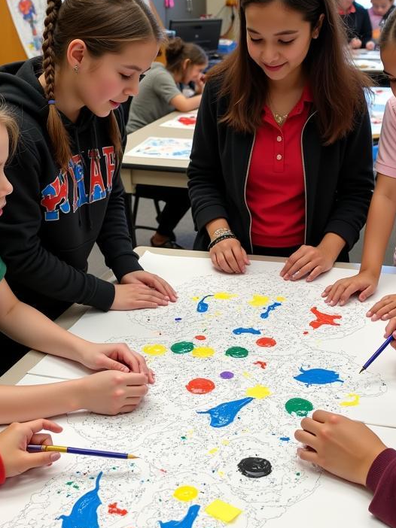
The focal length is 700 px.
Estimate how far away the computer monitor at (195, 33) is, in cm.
462.1
